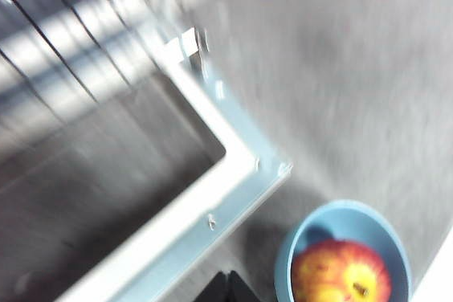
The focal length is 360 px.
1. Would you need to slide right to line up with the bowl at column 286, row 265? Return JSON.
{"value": true}
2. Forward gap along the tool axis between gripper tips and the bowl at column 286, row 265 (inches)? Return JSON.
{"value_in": 5.1}
